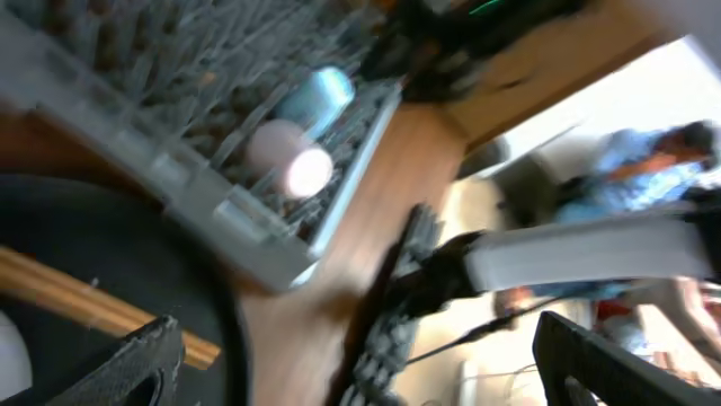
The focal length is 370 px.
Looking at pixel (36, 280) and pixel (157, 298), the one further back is pixel (157, 298).
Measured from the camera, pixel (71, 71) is 0.314 metres away.
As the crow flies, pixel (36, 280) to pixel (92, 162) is 0.122 metres.
